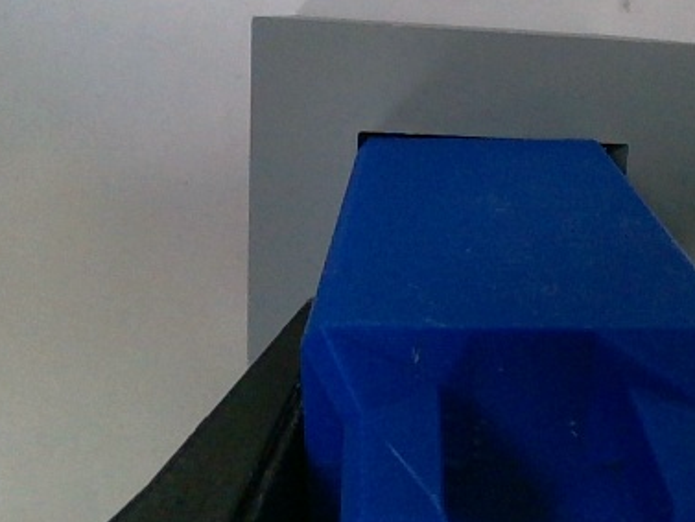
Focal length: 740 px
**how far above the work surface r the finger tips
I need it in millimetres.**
The drop is 118 mm.

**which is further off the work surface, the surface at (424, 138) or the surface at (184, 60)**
It's the surface at (424, 138).

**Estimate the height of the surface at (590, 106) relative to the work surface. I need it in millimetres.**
Its height is 84 mm.

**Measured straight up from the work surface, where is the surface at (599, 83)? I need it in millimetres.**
Its height is 84 mm.

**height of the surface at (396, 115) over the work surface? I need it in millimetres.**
Its height is 83 mm.

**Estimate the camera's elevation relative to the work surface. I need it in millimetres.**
It's 213 mm up.

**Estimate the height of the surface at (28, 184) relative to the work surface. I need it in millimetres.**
It's 0 mm up.

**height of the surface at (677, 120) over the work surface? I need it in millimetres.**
Its height is 85 mm.

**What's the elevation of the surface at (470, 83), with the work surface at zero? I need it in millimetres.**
It's 84 mm up.

